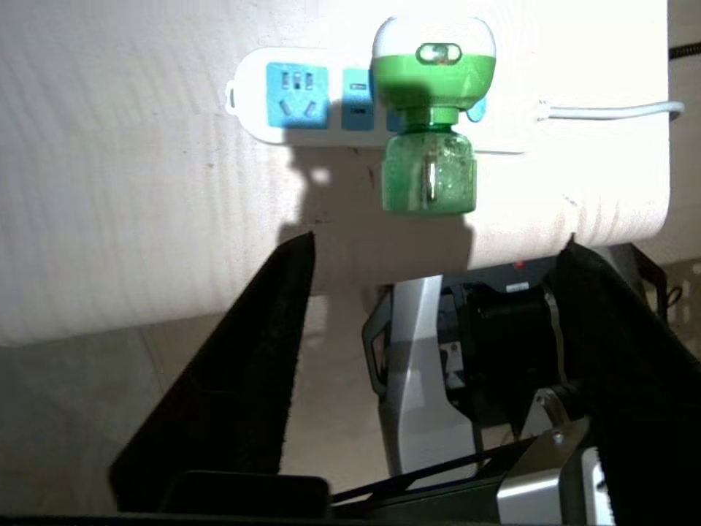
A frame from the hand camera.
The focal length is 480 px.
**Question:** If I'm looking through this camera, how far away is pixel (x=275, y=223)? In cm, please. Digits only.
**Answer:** 31.3

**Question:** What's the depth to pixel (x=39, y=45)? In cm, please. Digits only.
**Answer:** 27.9

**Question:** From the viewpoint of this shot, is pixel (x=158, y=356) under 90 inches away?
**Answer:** yes

